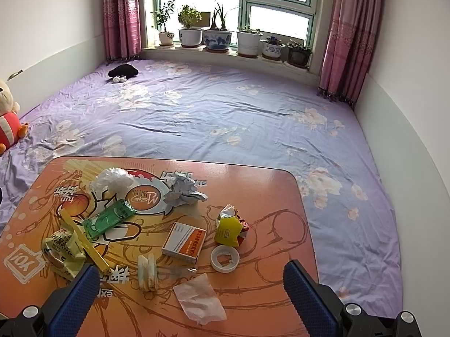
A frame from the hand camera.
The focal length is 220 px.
If the camera pans left, will the green wrapper located at column 108, row 217 drift toward the middle of the frame? -> yes
Suppose the image were accidentally flipped horizontally. Would the white lid located at column 224, row 257 then show up to the right or left of the white plastic wad located at column 112, row 179? -> left
Which side edge of the image is the yellow-green snack bag located at column 63, row 252 not close to, right or left? -> right
